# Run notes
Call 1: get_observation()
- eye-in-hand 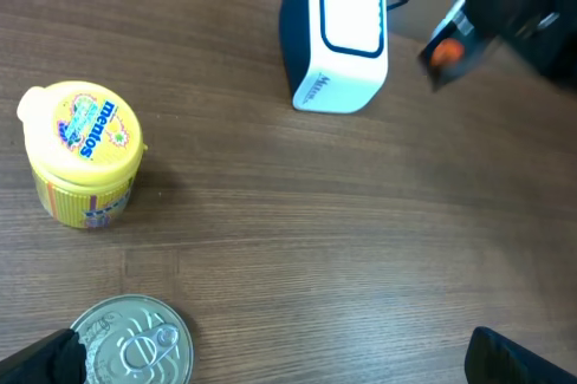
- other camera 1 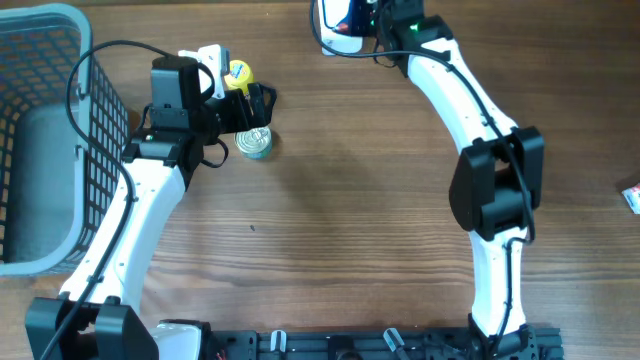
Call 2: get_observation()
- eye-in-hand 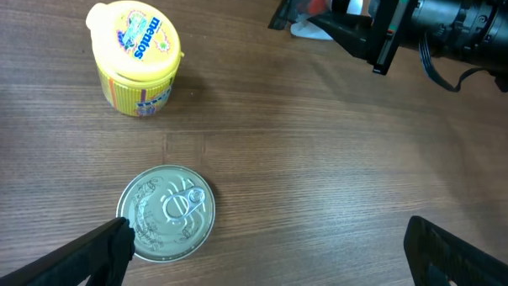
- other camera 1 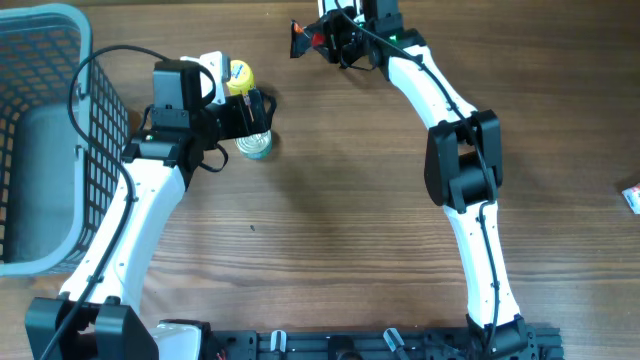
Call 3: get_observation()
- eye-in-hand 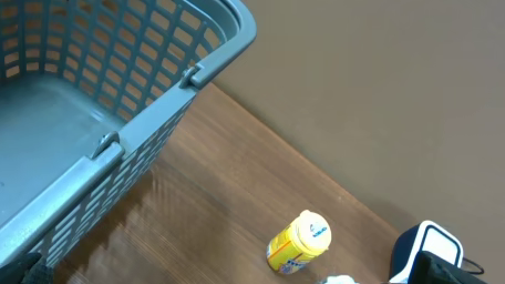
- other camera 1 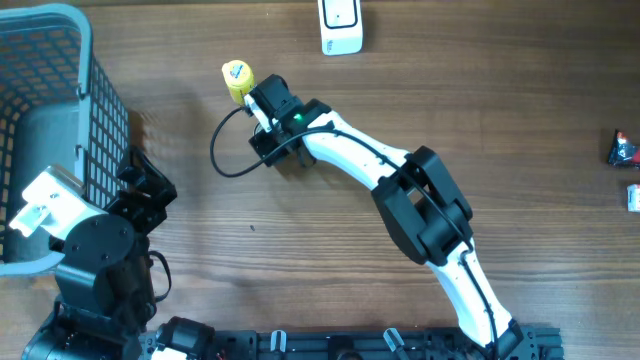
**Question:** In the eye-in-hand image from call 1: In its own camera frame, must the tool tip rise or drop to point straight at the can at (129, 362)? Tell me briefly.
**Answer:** Down in the wrist-cam view.

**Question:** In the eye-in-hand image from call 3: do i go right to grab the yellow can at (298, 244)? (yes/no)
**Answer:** yes

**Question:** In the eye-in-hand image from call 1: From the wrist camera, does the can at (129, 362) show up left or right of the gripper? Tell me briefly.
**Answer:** Left for the can at (129, 362).

